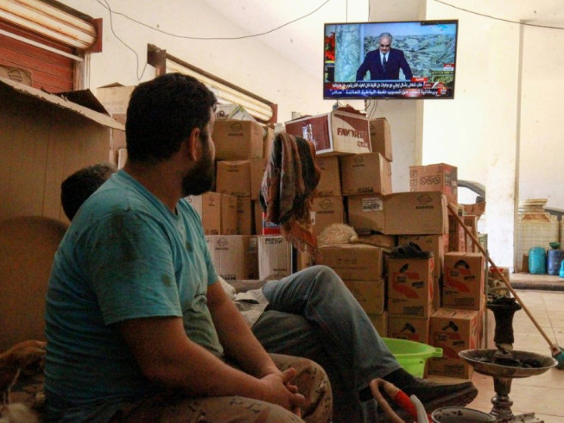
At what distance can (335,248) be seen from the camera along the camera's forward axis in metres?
2.84

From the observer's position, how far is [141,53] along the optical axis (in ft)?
14.6

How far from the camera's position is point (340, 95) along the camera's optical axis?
14.2ft

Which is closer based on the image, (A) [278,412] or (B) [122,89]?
(A) [278,412]

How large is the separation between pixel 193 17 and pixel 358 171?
301 centimetres

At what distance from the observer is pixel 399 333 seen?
2.86 metres

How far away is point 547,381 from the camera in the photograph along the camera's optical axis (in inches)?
106

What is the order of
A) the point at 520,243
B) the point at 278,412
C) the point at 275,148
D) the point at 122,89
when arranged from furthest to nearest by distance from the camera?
1. the point at 520,243
2. the point at 122,89
3. the point at 275,148
4. the point at 278,412

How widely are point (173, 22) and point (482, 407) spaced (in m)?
4.16

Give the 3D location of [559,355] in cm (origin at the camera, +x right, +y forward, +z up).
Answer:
(156, 290, -81)

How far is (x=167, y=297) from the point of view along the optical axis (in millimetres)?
906

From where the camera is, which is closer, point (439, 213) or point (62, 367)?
point (62, 367)

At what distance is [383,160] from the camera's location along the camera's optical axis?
316 cm

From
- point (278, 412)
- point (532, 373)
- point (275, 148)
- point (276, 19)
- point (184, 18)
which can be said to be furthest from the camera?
point (276, 19)

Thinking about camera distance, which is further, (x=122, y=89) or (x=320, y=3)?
(x=320, y=3)

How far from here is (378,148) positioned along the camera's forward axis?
341 centimetres

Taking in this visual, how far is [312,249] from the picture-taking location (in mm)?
2680

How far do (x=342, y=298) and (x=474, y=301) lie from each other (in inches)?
67.1

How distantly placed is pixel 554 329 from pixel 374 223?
2005 mm

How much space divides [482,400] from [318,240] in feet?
3.86

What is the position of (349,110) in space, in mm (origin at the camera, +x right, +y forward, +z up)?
(416, 3179, 627)

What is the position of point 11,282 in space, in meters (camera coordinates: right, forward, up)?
(-0.69, 1.30, -0.18)

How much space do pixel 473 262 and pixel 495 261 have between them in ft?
16.0
